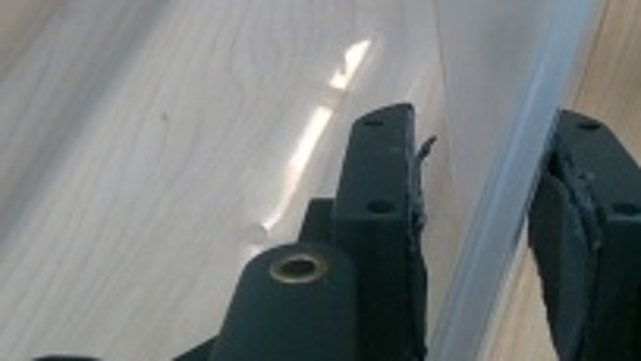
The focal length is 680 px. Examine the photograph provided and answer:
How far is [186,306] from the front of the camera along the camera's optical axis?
0.613ft

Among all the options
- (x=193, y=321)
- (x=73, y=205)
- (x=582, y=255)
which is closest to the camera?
(x=582, y=255)

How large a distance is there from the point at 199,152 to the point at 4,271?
0.061 meters

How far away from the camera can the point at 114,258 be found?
0.650 ft

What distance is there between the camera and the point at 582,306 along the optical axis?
81 mm

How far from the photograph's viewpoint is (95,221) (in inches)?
8.07

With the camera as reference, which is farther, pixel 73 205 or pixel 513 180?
pixel 73 205

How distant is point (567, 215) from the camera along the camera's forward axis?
3.43 inches

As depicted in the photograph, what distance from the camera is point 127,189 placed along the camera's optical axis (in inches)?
8.18

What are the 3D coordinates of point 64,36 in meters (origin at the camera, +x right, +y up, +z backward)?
(-0.083, 0.048, -0.241)

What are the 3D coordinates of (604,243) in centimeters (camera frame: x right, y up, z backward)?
(3.3, -0.7, -7.6)

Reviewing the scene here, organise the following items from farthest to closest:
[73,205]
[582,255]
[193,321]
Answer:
[73,205]
[193,321]
[582,255]

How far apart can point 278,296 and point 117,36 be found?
183 millimetres

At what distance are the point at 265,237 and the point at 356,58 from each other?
63mm

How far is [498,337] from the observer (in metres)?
0.164

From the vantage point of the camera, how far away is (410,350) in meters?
0.085

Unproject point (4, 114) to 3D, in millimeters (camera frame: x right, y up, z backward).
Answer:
(-97, 21, -230)

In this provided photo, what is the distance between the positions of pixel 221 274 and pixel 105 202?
44mm

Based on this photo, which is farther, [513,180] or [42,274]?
[42,274]

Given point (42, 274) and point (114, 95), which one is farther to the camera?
point (114, 95)

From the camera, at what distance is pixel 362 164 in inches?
3.82

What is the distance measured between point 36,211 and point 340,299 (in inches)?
6.32
